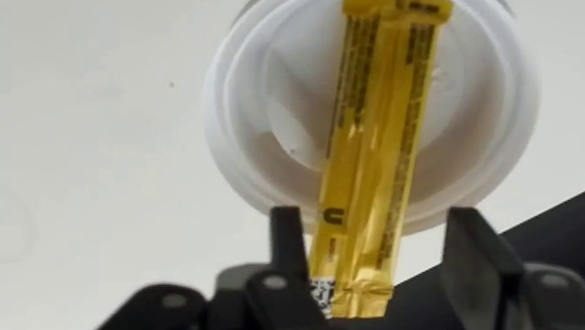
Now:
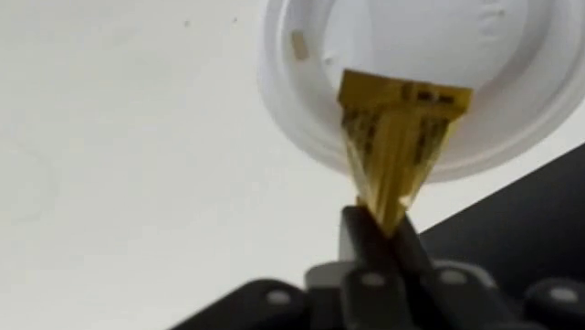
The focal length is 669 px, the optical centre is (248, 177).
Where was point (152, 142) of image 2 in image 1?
[133, 196]
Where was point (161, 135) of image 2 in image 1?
[142, 191]
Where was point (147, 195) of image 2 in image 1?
[125, 245]
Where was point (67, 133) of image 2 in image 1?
[50, 184]
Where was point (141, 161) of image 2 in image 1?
[120, 213]
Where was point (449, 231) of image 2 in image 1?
[415, 293]
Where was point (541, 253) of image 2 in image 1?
hidden
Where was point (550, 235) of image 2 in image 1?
hidden
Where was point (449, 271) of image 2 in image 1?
on the gripper
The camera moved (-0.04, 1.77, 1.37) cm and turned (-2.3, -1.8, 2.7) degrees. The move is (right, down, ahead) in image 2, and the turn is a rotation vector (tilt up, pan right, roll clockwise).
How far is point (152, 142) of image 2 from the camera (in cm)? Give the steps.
Same point in image 1: (133, 196)
Lens distortion: small
Without the rotation = (133, 196) rotated by (2.3, 1.8, -2.7) degrees = (155, 174)
Disparity in y = 174 - 142 = 32 px
Pixels from centre = 174 - 177 = -3 px
Depth = (focal length * move down - pixels from centre * move ahead) / disparity = (669 * 1.77 - (-3) * 1.37) / 32 = (1184.13 - (-4.11)) / 32 = 1188.24 / 32 = 37.1 cm
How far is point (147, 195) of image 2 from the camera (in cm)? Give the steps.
Same point in image 1: (125, 245)
Lens distortion: small
Without the rotation = (125, 245) rotated by (2.3, 1.8, -2.7) degrees = (150, 223)
Disparity in y = 223 - 195 = 28 px
Pixels from centre = 223 - 177 = 46 px
Depth = (focal length * move down - pixels from centre * move ahead) / disparity = (669 * 1.77 - 46 * 1.37) / 28 = (1184.13 - 63.02) / 28 = 1121.11 / 28 = 40.0 cm
